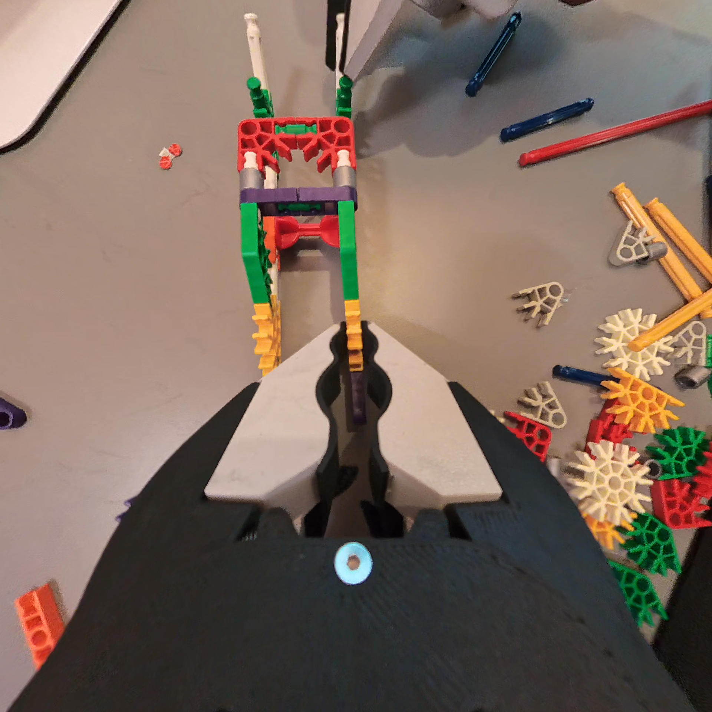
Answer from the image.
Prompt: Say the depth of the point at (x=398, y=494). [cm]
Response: ~6.9 centimeters

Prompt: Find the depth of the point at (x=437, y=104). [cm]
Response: ~16.8 centimeters

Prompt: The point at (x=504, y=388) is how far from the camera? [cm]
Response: ~15.6 centimeters

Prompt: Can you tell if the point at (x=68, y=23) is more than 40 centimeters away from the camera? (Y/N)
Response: N

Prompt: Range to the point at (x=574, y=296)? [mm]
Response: ~162 millimeters

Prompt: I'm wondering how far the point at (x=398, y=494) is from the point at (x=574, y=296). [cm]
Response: ~15.7 centimeters

